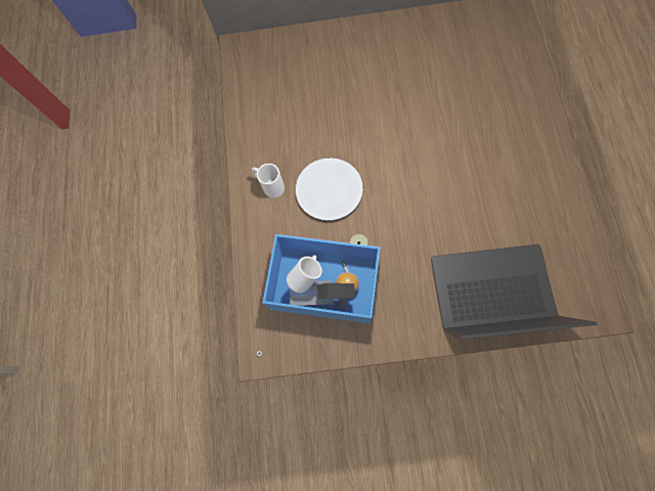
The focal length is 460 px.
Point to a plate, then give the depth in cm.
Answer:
(329, 188), 146.5 cm

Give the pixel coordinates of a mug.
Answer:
(269, 176)

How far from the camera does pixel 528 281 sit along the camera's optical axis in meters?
1.33

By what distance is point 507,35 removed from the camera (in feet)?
5.23

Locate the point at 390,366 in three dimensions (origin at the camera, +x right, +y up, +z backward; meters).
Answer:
(0.266, -0.512, -1.929)

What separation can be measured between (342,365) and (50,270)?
1.60m

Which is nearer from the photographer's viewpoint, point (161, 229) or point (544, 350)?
point (544, 350)

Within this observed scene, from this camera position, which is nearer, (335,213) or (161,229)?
(335,213)

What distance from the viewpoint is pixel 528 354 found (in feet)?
6.26

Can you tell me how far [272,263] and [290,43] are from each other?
0.85 m

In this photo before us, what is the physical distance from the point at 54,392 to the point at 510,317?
6.198 feet

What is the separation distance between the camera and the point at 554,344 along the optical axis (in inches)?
75.37

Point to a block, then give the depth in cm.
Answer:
[336, 291], 122.5 cm

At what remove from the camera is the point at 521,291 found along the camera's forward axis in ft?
4.35

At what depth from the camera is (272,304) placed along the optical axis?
49.21 inches

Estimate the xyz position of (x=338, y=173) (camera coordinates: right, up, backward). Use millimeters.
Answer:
(35, 233, -1476)

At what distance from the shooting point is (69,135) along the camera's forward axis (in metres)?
2.36

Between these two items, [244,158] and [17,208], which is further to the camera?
[17,208]

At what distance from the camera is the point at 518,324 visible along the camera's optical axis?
119.9 cm

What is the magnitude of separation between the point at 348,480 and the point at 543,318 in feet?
3.45
